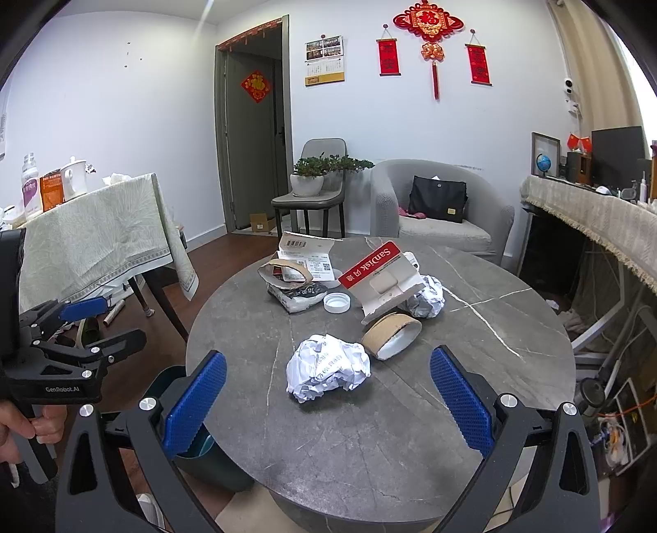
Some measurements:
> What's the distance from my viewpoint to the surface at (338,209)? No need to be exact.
188 centimetres
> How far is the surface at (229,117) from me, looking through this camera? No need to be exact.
202 centimetres
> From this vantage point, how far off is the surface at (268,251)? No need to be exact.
191 centimetres
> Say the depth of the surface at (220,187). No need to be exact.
227 centimetres
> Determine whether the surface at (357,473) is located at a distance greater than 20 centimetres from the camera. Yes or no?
no
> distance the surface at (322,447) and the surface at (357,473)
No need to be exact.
3 centimetres
